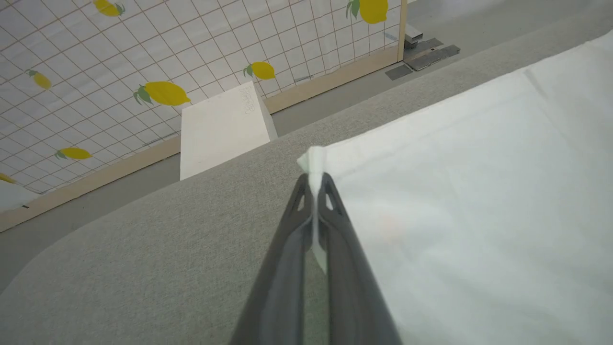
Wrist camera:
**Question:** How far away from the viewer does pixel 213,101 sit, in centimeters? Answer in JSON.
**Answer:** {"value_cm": 66.2}

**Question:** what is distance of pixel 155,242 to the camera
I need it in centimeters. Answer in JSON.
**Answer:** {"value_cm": 19.5}

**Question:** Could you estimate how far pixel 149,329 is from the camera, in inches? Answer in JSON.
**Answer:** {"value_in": 6.1}

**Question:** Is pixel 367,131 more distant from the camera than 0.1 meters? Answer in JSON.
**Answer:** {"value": true}

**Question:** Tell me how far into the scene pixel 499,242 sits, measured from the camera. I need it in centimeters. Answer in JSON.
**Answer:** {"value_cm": 13.4}

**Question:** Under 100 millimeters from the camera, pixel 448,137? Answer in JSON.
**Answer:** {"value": false}

